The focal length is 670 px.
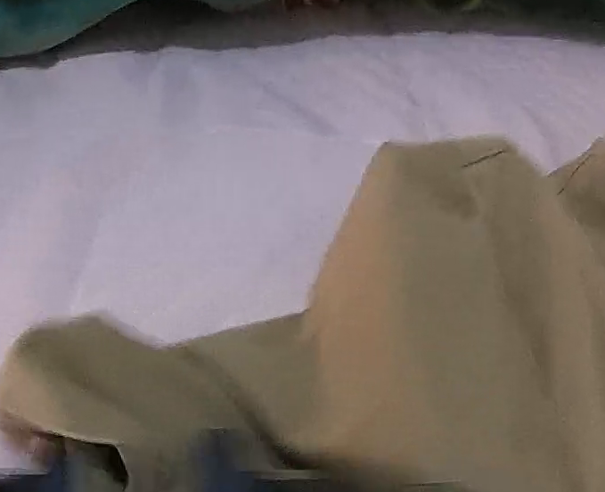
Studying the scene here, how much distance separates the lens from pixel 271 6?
0.390 metres

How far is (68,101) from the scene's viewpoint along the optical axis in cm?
29.3

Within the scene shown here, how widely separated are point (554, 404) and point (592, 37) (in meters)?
0.356

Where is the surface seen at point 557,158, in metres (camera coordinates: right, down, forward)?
(0.119, -0.040, 0.289)

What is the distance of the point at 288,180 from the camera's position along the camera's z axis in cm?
25.5

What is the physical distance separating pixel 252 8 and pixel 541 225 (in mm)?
251

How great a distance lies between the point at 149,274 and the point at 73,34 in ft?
0.571

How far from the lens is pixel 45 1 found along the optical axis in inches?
11.75

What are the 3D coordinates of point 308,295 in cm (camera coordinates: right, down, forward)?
(0.2, 1.5, 20.5)

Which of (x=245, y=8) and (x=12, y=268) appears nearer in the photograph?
(x=12, y=268)

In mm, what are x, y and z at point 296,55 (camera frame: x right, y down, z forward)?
(-1, -101, 347)

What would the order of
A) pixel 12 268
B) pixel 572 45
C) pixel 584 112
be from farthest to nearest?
1. pixel 572 45
2. pixel 584 112
3. pixel 12 268

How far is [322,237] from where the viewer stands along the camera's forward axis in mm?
228

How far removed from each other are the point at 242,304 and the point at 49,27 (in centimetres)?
19.8

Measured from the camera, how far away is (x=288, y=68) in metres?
0.334

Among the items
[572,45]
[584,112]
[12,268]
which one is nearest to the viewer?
[12,268]

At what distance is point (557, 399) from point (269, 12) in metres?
0.301

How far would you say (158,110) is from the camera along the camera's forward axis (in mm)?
291

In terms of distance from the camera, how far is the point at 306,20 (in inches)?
15.19

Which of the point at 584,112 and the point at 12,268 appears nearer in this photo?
the point at 12,268

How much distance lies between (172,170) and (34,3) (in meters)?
0.130

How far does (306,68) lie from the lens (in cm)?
33.8

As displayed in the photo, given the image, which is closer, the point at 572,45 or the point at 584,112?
the point at 584,112
